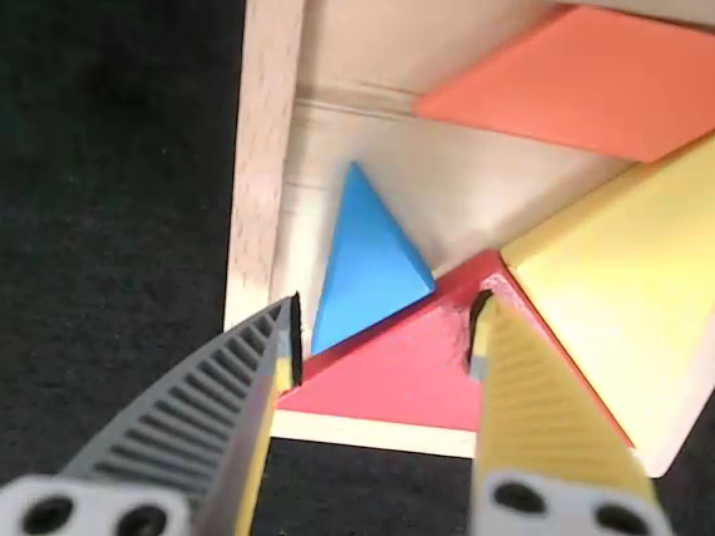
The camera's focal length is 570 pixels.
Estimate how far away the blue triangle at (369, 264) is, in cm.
12.9
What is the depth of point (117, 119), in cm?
12.0
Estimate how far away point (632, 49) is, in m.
0.10
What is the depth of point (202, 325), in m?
0.14
